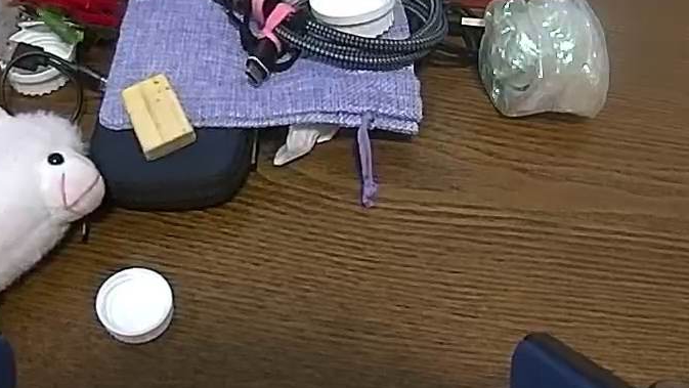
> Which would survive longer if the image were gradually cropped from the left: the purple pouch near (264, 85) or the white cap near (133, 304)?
The purple pouch.
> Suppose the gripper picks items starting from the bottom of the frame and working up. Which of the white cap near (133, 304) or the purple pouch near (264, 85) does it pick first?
The white cap.
